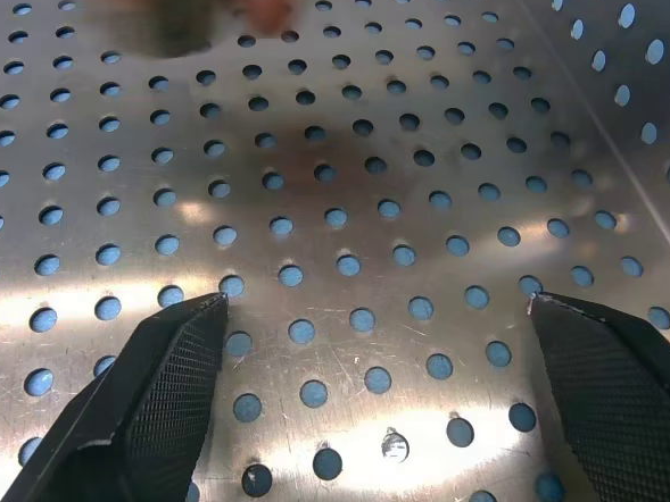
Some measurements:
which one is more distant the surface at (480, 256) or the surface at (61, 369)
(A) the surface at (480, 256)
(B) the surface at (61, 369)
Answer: A
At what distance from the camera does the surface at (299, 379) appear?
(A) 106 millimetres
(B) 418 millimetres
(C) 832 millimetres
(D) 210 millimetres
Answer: A
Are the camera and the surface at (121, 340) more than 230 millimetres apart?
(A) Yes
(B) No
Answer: B
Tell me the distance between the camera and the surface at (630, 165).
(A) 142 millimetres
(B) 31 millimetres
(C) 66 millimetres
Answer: A
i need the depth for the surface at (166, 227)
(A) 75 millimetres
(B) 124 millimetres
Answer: B
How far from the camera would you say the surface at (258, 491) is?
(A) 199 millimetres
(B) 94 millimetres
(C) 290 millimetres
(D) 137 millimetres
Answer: B
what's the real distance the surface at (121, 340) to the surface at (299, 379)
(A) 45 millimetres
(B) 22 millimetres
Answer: A
